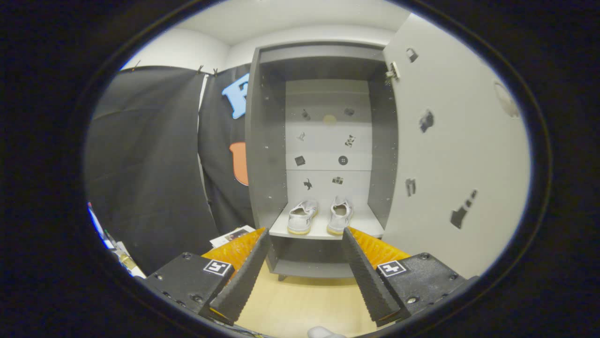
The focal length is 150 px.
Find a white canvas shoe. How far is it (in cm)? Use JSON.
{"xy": [305, 210], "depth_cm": 46.0}
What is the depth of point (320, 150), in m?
0.607
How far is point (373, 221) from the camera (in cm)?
45.7
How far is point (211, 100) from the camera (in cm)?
76.1
